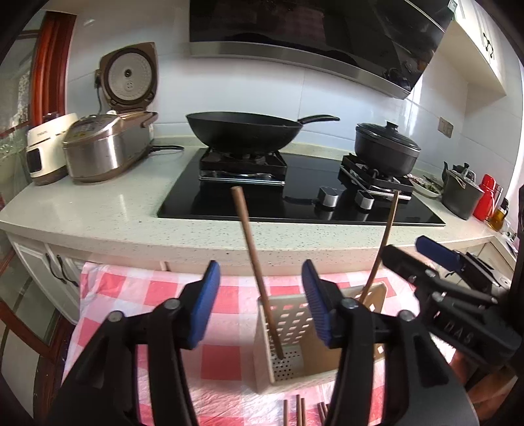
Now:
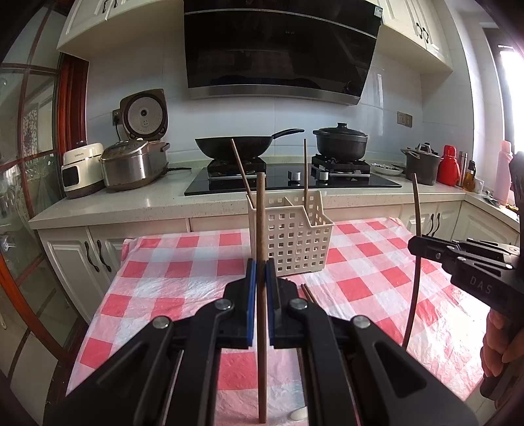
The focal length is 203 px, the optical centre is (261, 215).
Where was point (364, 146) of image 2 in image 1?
[413, 162]
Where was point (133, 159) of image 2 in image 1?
[100, 142]
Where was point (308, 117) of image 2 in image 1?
[342, 100]
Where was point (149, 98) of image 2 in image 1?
[136, 55]
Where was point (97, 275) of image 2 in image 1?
[64, 285]
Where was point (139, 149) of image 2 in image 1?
[109, 128]
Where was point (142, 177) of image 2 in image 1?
[113, 167]
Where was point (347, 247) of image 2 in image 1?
hidden
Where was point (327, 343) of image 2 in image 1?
on the gripper
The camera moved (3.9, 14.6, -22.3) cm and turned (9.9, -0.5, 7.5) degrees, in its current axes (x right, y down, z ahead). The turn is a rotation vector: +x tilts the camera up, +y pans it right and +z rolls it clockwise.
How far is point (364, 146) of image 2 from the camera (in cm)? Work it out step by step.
Same point in image 1: (413, 162)
Lens distortion: too large to triangulate
Depth by eye: about 74.5 cm
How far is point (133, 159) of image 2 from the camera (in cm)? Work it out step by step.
Same point in image 1: (100, 142)
Lens distortion: too large to triangulate
Depth by eye: about 62.5 cm
